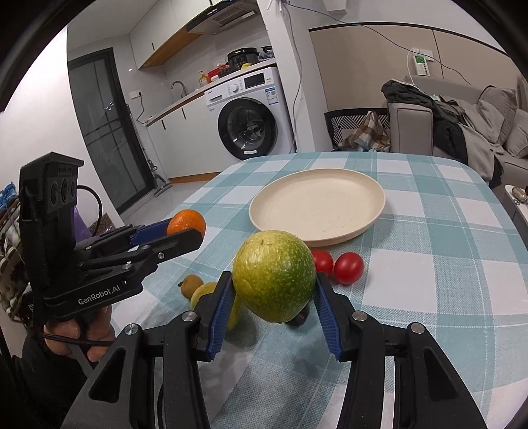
Operator: Which is bigger in real life, the green-yellow fruit seen at (x=274, y=267) or the red tomato seen at (x=349, y=267)?
Robot: green-yellow fruit
Operator: Would getting the green-yellow fruit seen at (x=274, y=267) to the red tomato seen at (x=349, y=267) involve moving it closer to the camera or farther from the camera?
Robot: farther
Operator: Thinking about the cream plate seen at (x=325, y=206), would the green-yellow fruit seen at (x=274, y=267) need to go farther away from the camera or closer to the camera to end up in the same spot?
Robot: farther
Operator: Horizontal centring check: should the red tomato seen at (x=349, y=267) move left or right, with the camera held still?
Robot: left
